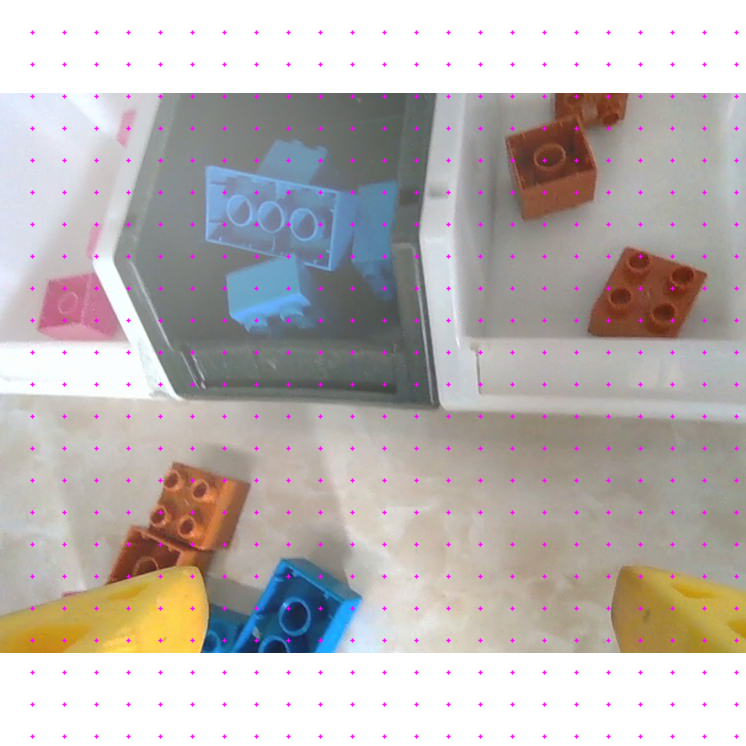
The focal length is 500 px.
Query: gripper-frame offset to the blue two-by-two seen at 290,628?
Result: left 45 millimeters; down 87 millimeters; forward 65 millimeters
